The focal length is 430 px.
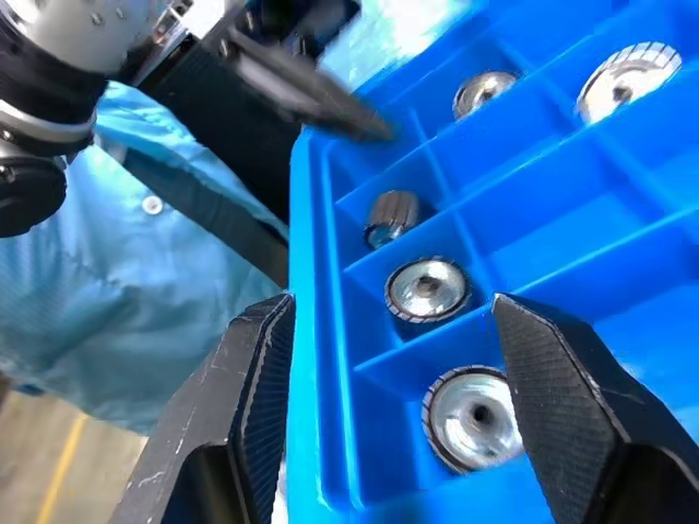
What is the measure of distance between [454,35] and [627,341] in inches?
6.90

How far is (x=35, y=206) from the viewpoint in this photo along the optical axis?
27.2cm

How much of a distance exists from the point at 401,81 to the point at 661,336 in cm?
17.9

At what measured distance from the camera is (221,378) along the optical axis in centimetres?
6.9

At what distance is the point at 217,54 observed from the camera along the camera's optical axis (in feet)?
0.535

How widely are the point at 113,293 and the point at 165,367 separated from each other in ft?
0.342

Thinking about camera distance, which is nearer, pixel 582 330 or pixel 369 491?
pixel 582 330

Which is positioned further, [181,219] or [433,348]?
[181,219]

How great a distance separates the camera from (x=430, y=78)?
24.0 cm

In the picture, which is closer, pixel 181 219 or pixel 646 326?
pixel 646 326

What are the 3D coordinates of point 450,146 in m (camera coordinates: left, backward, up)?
(-0.052, -0.206, 0.057)

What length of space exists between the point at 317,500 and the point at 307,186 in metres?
0.149

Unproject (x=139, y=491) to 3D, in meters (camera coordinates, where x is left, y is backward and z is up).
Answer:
(0.027, -0.057, -0.030)

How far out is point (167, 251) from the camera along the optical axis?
19.40 inches

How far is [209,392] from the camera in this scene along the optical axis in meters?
0.068

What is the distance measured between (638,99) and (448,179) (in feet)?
0.282

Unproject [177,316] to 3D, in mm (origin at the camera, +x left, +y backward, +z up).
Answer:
(191, -500, -59)

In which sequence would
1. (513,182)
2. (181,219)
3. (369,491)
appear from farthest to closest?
(181,219), (513,182), (369,491)

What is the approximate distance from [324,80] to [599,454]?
13.2cm

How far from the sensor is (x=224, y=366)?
0.072 metres

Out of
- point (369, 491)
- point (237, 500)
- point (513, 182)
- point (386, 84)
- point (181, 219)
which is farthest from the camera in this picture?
point (181, 219)

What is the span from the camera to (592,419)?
0.211ft

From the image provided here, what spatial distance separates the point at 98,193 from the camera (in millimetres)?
450
